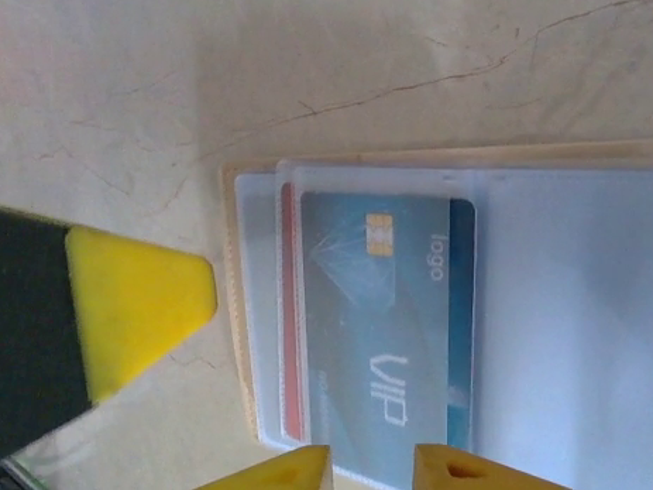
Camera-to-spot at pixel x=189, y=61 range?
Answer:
Approx. 203 mm
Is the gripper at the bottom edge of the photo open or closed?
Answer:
The gripper is open, with a gap between its two tips.
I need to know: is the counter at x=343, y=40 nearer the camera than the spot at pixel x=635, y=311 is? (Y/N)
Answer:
N
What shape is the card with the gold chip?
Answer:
A rectangle with rounded corners
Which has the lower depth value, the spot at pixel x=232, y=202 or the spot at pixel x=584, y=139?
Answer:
The spot at pixel x=584, y=139
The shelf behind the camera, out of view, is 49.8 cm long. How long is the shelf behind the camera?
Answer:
The shelf behind the camera is 49.8 cm long.
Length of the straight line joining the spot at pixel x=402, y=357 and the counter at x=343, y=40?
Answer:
Approx. 89 mm
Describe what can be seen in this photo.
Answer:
A card holder with clear plastic sleeves lies on a pale surface with thin reddish-brown veins. A blue-grey card with a gold chip and the words "logo" and "VIP" sits in one of the sleeves. Yellow gripper tips show at the bottom edge, and a black and yellow piece is on the left.
